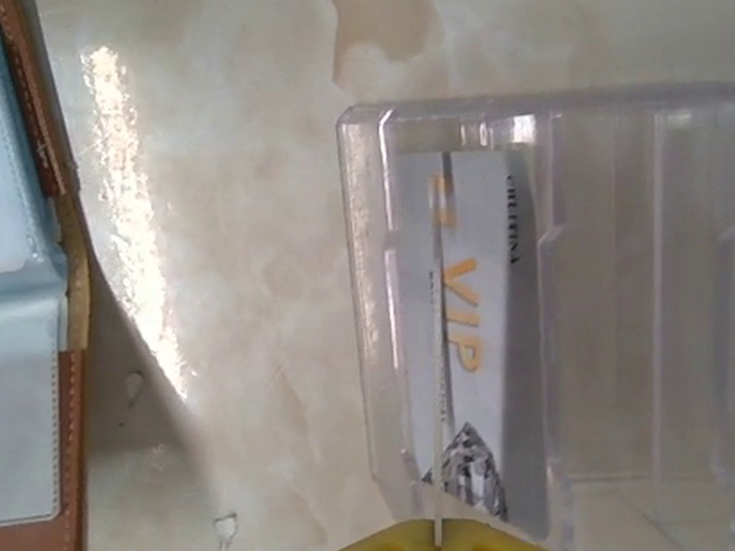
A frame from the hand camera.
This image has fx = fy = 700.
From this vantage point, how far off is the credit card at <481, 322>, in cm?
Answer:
15.5
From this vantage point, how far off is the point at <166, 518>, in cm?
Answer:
21.9
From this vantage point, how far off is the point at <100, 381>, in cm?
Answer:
21.2
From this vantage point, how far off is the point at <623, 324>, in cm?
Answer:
18.2
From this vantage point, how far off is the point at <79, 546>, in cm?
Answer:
18.1
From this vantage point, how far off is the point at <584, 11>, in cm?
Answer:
16.7
